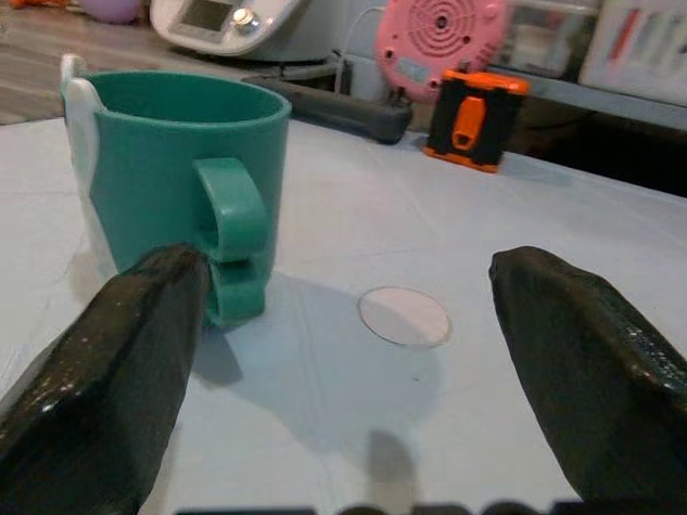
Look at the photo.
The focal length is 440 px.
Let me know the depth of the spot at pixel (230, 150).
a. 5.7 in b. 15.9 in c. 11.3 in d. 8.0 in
a.
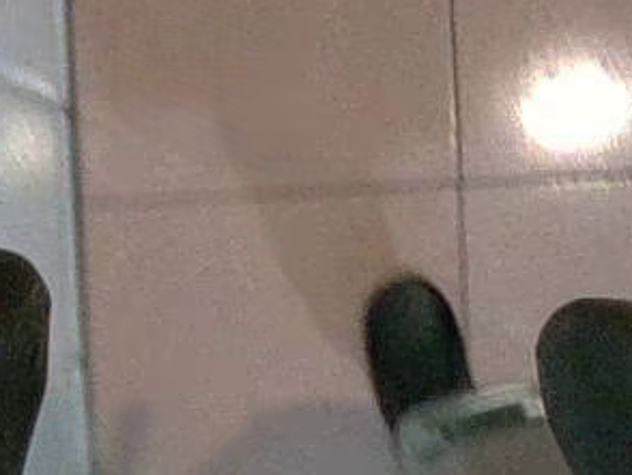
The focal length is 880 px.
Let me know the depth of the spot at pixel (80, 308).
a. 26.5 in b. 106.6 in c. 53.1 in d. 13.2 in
a.
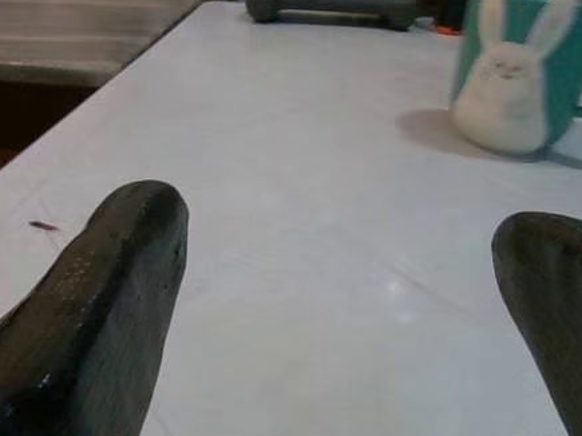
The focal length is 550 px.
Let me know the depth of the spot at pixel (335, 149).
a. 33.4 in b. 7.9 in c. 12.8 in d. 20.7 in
c.
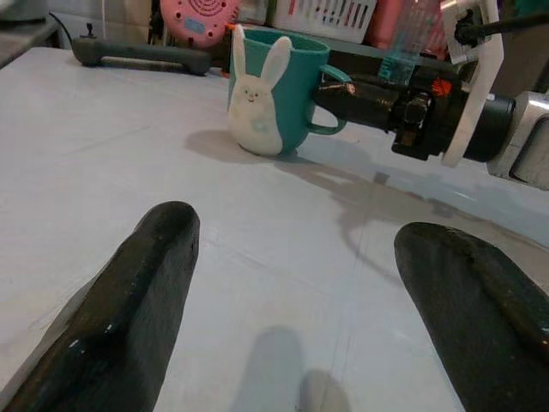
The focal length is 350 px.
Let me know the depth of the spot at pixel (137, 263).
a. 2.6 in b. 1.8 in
a.
